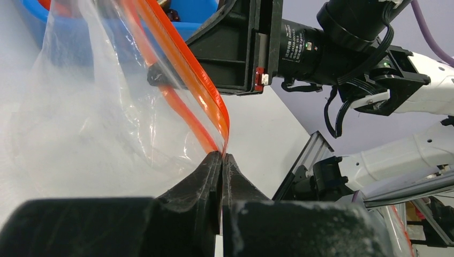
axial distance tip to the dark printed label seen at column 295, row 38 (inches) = 5
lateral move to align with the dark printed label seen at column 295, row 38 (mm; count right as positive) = 64
